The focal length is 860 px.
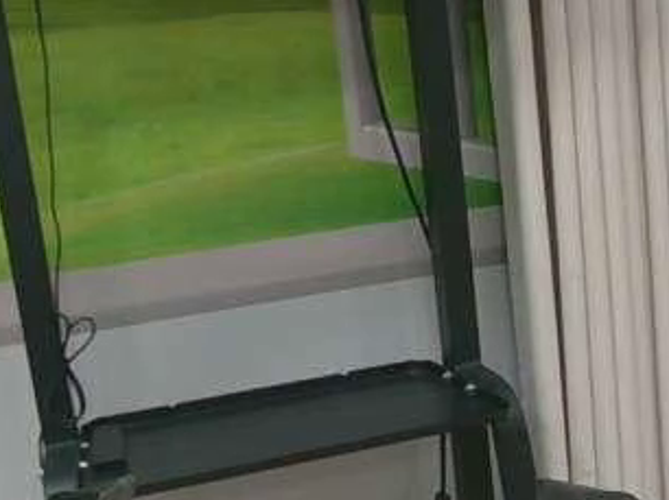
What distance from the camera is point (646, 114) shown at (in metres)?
1.116

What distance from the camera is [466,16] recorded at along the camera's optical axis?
1.181 meters

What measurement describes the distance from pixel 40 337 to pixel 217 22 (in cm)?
46.1

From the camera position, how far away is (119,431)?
1.041 metres

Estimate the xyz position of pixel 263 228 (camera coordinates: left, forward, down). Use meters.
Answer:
(0.097, 1.157, -0.028)

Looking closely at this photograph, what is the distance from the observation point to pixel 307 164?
116.2 cm

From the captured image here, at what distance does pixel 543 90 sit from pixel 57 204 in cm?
63.2

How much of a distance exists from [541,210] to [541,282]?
0.303ft

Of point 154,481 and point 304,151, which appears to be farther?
point 304,151

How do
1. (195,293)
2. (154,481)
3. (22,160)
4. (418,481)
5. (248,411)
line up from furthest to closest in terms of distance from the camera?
(418,481) > (195,293) > (248,411) > (22,160) > (154,481)

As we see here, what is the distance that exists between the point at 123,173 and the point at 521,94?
51.2cm

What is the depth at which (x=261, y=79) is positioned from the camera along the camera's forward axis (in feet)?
3.729

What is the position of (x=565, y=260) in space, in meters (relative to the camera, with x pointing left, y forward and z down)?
(-0.292, 1.107, 0.015)

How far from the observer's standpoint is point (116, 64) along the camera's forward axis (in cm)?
109.1

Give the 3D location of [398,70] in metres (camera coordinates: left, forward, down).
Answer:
(-0.085, 1.179, -0.241)

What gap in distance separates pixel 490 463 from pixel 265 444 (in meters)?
0.365

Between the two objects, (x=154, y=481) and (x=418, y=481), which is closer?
(x=154, y=481)

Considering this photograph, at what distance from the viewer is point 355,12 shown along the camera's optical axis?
1158mm

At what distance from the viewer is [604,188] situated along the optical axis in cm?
110.9

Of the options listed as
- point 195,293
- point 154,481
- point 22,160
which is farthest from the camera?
point 195,293

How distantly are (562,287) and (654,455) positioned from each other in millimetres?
279

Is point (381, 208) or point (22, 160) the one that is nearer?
point (22, 160)

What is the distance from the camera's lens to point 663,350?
3.781 feet
